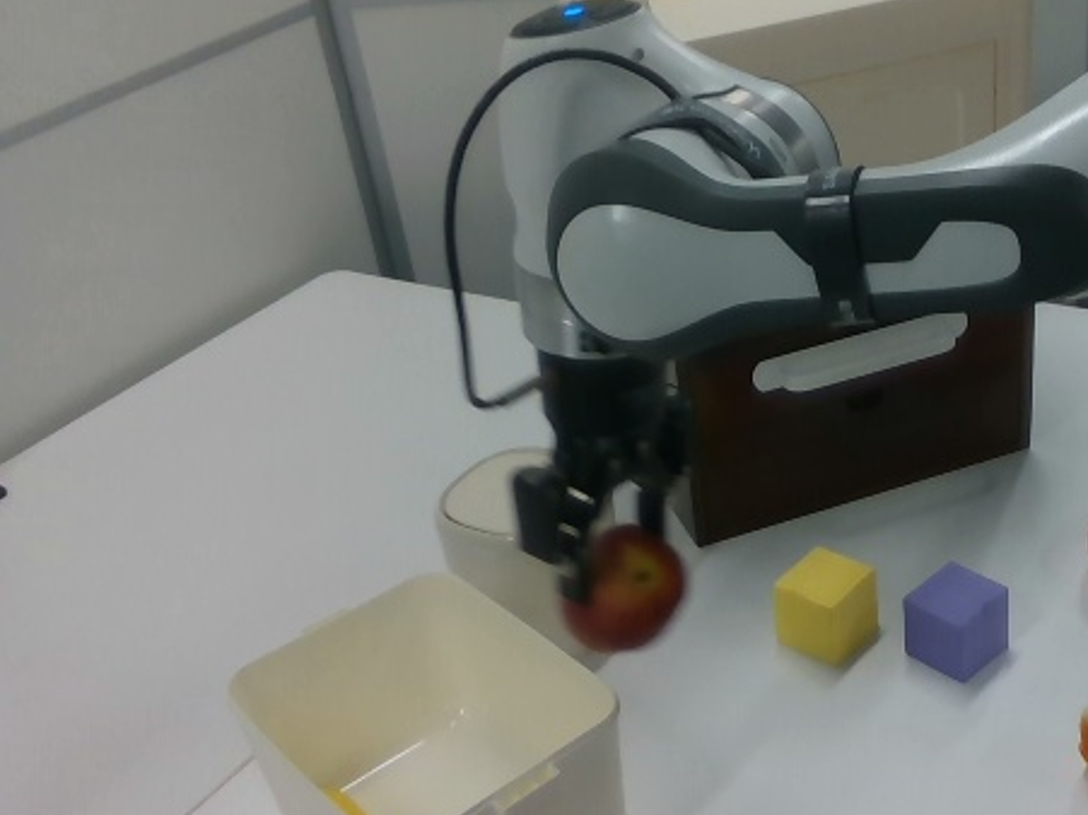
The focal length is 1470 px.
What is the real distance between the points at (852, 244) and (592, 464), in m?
0.294
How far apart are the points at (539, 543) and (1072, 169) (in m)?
0.409
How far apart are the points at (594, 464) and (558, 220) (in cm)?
22.4
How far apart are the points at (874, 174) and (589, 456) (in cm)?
30.3
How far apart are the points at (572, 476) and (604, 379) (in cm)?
6.9
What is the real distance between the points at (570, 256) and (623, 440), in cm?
23.4
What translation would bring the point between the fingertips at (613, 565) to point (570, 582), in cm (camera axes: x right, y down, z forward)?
-2.3, 0.7, -4.2
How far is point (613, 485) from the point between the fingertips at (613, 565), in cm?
7.1
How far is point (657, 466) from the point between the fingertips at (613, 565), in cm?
7.6
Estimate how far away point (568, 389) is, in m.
0.825
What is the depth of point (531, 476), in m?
0.840
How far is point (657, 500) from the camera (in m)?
0.935
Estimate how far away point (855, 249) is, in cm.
61.9
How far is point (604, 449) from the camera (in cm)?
86.7
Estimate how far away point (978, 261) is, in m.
0.608
